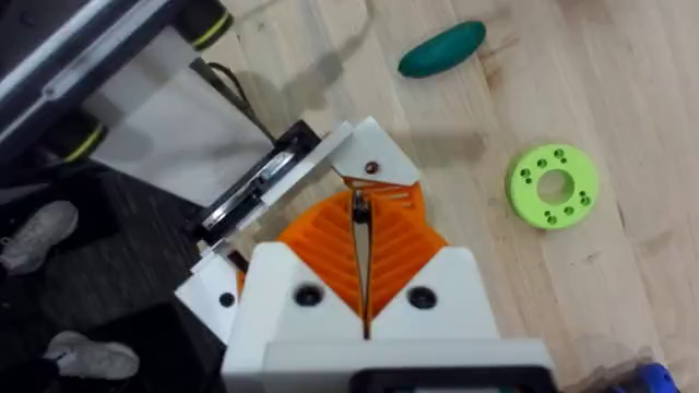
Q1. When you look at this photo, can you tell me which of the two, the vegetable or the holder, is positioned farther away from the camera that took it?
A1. The vegetable.

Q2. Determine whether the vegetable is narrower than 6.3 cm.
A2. Yes.

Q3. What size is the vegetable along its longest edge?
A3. 9.1 cm.

